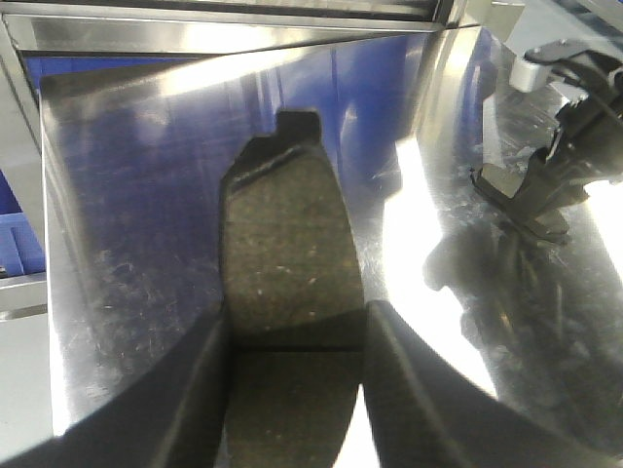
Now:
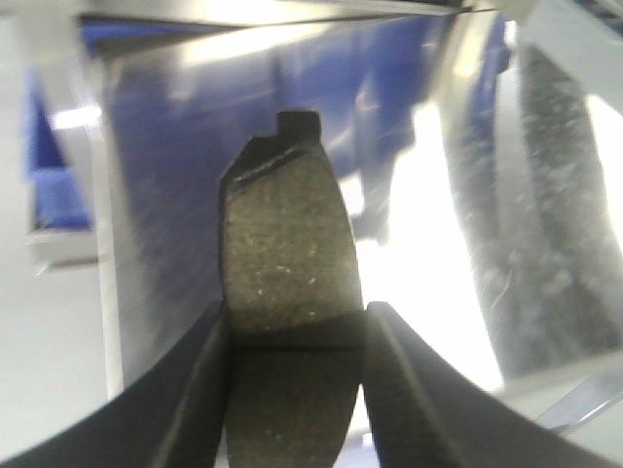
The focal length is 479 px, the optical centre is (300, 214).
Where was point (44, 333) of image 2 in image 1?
[14, 374]
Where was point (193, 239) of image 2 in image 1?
[162, 312]
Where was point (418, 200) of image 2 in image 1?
[411, 250]
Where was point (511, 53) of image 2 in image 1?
[499, 74]
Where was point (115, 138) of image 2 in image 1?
[73, 191]
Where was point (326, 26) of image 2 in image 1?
[304, 50]
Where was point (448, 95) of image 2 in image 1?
[436, 124]
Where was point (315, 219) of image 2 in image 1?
moved
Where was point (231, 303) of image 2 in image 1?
on the gripper
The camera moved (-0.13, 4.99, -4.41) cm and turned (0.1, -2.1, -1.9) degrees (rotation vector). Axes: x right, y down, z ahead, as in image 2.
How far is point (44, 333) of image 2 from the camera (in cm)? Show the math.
Same point in image 1: (14, 374)
Lens distortion: small
With the camera's turn undone = (14, 374) rotated by (-0.1, 2.1, 1.9) degrees = (32, 362)
Disparity in y = 362 - 333 = 29 px
Pixels from centre = 362 - 214 = 148 px
Depth = (focal length * move down - pixels from centre * move ahead) / disparity = (479 * 4.99 - 148 * (-4.41)) / 29 = (2390.21 - (-652.68)) / 29 = 3042.89 / 29 = 104.9 cm
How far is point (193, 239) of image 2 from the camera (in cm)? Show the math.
Same point in image 1: (162, 312)
Lens distortion: small
With the camera's turn undone = (162, 312) rotated by (-0.1, 2.1, 1.9) degrees = (178, 308)
Disparity in y = 308 - 239 = 69 px
Pixels from centre = 308 - 214 = 94 px
Depth = (focal length * move down - pixels from centre * move ahead) / disparity = (479 * 4.99 - 94 * (-4.41)) / 69 = (2390.21 - (-414.54)) / 69 = 2804.75 / 69 = 40.6 cm
